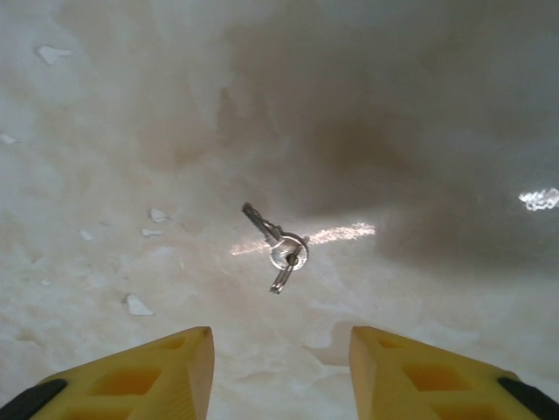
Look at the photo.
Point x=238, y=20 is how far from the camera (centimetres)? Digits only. 10.1
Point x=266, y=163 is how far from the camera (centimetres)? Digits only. 11.6
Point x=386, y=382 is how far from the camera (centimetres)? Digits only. 6.6
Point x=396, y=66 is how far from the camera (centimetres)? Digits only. 9.2
